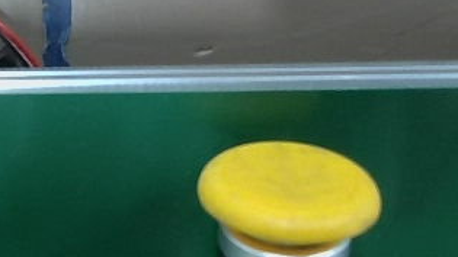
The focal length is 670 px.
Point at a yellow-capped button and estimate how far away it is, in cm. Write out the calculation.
Position in the image: (282, 193)
Edges: (198, 185), (380, 203)
Apparent size = √((380 − 198)² + (203 − 185)²) = 183 px
Actual size ≈ 4.1 cm
Depth = focal length × actual size / apparent size = 670 × 4.1 / 183 = 15.0 cm
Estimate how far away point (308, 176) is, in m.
0.15
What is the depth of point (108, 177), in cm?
16.9
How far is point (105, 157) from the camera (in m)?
0.17
